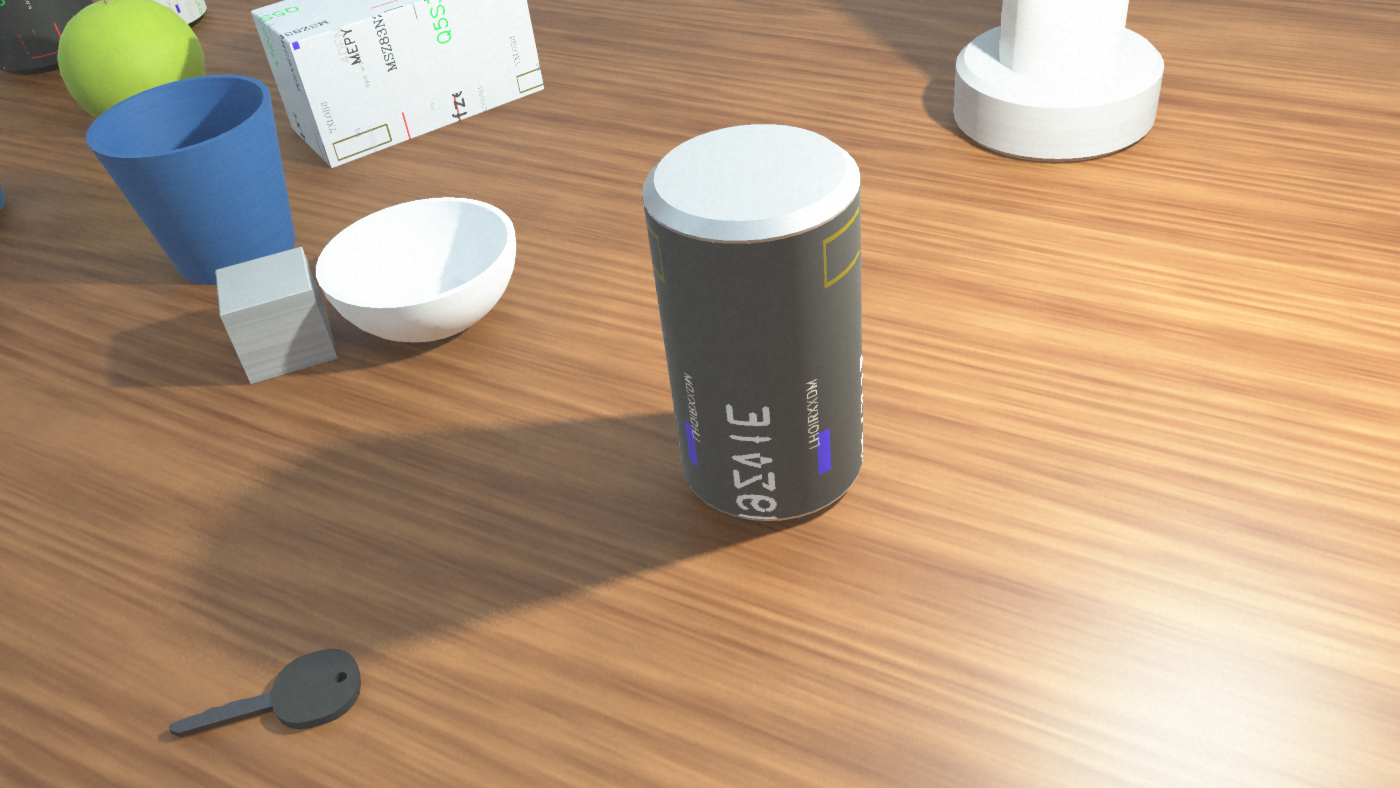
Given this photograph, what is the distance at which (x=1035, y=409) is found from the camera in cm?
43.2

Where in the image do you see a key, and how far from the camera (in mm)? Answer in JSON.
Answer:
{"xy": [291, 695], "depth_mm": 360}

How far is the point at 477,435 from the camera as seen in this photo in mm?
452

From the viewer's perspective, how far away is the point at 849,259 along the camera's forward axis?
1.134ft

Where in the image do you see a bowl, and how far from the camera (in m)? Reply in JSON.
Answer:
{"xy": [420, 268], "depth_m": 0.535}

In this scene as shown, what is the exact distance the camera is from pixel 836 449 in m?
0.386

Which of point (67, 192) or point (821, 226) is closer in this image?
point (821, 226)

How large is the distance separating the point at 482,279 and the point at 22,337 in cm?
23.8

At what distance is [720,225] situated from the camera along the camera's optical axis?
1.067 ft

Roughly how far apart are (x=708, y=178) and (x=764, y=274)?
0.037m

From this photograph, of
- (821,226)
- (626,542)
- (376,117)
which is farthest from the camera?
(376,117)

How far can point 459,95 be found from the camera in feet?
2.168

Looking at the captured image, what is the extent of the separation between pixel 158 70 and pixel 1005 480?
0.539 m

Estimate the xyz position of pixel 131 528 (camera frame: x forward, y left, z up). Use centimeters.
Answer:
(43.1, 21.3, -5.0)

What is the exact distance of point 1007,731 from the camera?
0.329 metres

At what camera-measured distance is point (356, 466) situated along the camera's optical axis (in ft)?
1.461

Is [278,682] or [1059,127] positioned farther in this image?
[1059,127]

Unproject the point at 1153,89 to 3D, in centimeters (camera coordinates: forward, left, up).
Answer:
(55.7, -22.0, 14.8)
